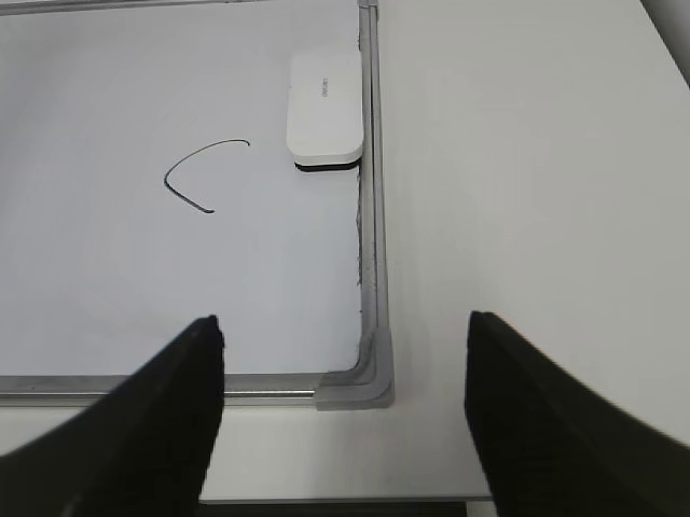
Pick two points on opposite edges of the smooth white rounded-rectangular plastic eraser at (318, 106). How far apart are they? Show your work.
Real span ~ 6.3 cm
Opposite edges: (288, 106), (361, 106)
Span in the image = 361 - 288 = 73 px
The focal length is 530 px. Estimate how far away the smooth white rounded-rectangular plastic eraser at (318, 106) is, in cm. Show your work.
Depth = focal length * real span / span in the image = 530 * 6.3 / 73 = 45.7 cm
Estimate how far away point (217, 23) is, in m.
0.558
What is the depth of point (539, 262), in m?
0.377
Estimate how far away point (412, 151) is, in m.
0.446
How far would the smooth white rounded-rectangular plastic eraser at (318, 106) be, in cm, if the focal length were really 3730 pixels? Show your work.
Depth = focal length * real span / span in the image = 3730 * 6.3 / 73 = 321.9 cm
